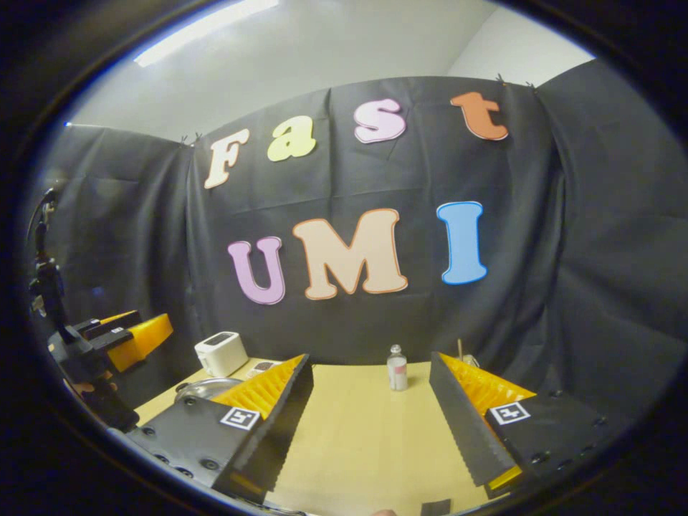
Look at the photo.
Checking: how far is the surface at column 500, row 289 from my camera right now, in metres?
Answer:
The camera is 0.653 metres from the surface at column 500, row 289.
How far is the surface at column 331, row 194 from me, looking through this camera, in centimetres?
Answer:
Estimated at 74.1 centimetres.
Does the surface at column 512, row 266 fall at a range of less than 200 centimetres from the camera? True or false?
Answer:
true
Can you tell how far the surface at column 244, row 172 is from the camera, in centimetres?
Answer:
About 83.7 centimetres from the camera.
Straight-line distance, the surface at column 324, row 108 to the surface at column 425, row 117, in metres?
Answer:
That's roughly 0.387 metres.
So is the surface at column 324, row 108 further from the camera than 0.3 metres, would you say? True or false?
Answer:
true
